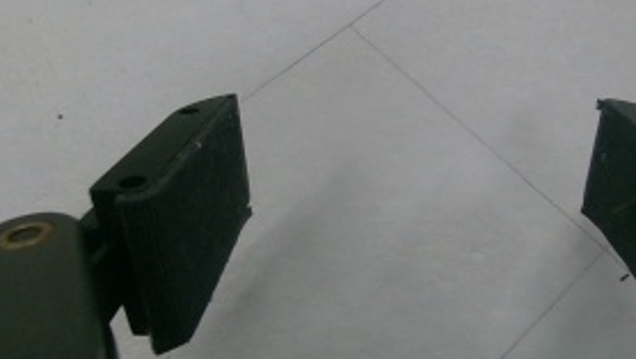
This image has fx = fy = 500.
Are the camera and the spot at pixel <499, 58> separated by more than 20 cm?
no
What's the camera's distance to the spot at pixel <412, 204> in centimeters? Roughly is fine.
about 12 cm
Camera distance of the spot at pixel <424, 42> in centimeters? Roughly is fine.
about 14 cm
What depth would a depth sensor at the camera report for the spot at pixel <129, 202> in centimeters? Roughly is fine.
about 7 cm
